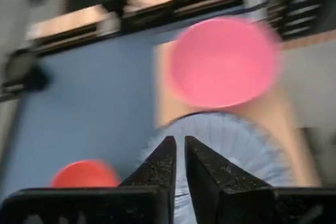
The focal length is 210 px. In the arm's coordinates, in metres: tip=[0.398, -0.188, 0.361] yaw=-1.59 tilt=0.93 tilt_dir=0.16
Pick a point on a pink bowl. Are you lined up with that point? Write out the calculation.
Pink bowl: pixel (222, 62)
Spot straight below the gripper: (208, 215)
Gap right in the picture ≈ 0.054 m
Gap up in the picture ≈ 0.203 m
Picture right, in the arm's axes = (cos(yaw), sin(yaw)) = (cos(-1.59), sin(-1.59)) = (-0.019, -1.000)
Picture up, in the arm's axes = (-sin(yaw), cos(yaw)) = (1.000, -0.019)
Move = gap right × picture right + gap up × picture up = 0.054 × (-0.019, -1.000) + 0.203 × (1.000, -0.019) = (0.202, -0.058) m
Target = tip + move = (0.398, -0.188) + (0.202, -0.058) = (0.600, -0.246) m
Length of the move = √(0.202² + (-0.058)²) = 0.210 m
Lined up (within 0.02 m)? 0.210 ≥ 0.02, so no
